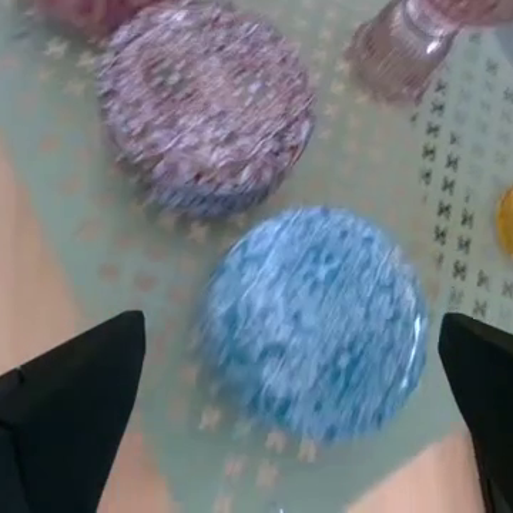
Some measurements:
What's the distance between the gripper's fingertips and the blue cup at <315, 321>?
0.8 centimetres.
